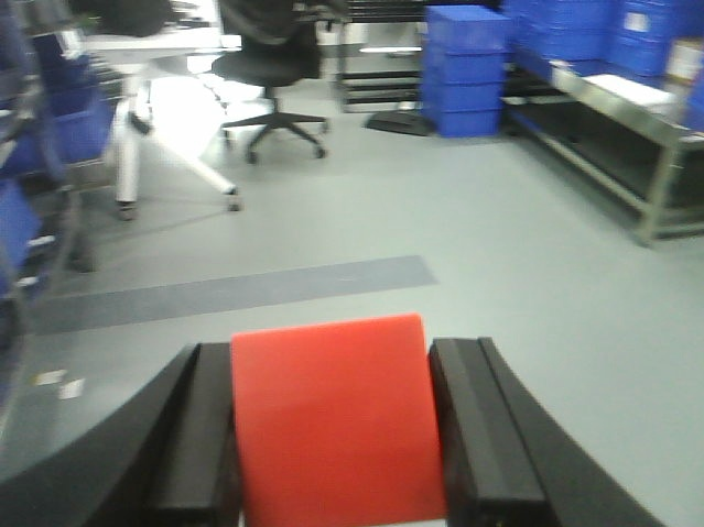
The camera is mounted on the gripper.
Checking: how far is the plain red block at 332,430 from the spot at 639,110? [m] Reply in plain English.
Somewhere around 2.44 m.

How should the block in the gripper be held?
Firmly, by its two opposite sides

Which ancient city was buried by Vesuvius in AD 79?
Pompeii

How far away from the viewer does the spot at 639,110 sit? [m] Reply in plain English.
The depth is 2.17 m.

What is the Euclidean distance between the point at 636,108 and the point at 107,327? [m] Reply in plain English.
~2.12 m

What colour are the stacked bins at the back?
Blue

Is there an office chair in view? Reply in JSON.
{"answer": "yes"}

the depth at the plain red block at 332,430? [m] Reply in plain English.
I'd estimate 0.10 m.

